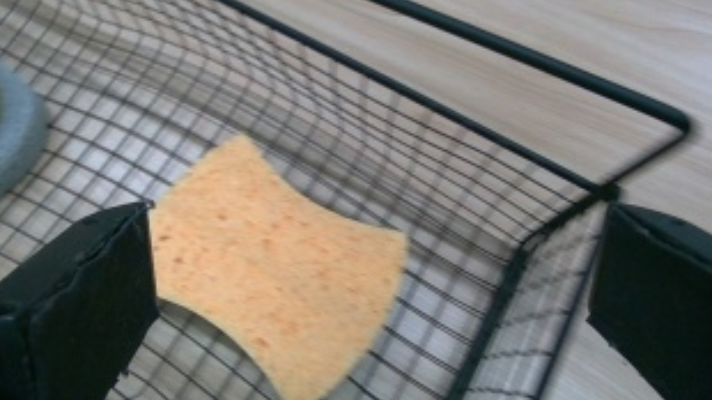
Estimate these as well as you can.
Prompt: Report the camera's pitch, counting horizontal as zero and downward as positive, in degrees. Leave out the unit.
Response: 69

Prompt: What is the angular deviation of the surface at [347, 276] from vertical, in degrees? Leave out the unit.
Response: 87

